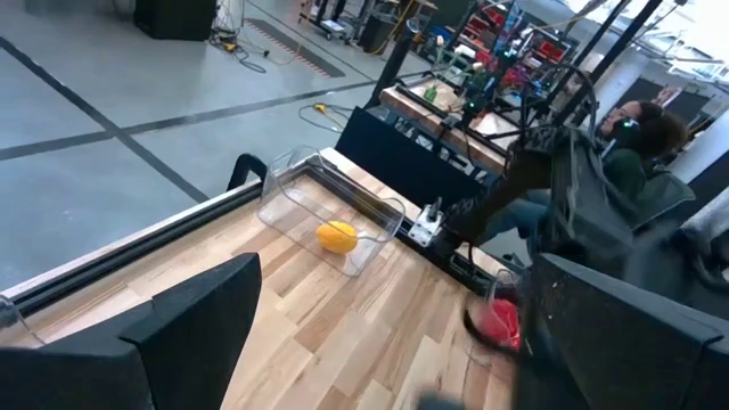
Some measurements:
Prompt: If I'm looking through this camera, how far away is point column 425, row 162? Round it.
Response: From the viewpoint of this photo, point column 425, row 162 is 1.81 metres away.

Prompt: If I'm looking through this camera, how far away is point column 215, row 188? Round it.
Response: From the viewpoint of this photo, point column 215, row 188 is 2.05 metres away.

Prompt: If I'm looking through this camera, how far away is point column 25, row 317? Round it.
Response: From the viewpoint of this photo, point column 25, row 317 is 0.40 metres away.

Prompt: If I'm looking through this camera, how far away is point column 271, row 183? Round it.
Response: From the viewpoint of this photo, point column 271, row 183 is 0.72 metres away.

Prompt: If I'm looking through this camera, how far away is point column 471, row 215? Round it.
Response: From the viewpoint of this photo, point column 471, row 215 is 0.75 metres away.

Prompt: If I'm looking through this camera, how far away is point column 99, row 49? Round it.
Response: From the viewpoint of this photo, point column 99, row 49 is 2.64 metres away.

